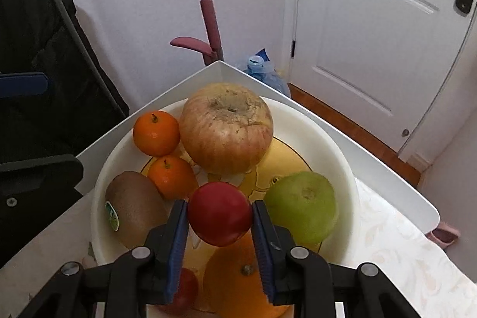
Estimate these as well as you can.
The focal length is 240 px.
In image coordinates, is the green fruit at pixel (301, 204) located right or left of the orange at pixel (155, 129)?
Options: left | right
right
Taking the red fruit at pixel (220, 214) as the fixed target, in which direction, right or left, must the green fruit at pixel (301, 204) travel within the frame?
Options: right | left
left
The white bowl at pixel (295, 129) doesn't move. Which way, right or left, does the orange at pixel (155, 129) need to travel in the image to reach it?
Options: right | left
right
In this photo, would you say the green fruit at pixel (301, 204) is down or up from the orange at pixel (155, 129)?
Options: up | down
down
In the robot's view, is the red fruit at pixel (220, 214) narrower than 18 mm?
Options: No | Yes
No
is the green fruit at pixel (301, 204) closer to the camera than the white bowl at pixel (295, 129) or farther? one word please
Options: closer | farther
closer
